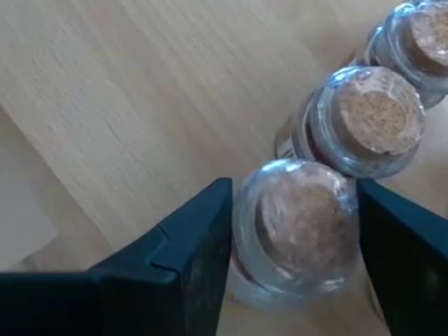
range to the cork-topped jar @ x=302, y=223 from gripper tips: 1.7 cm
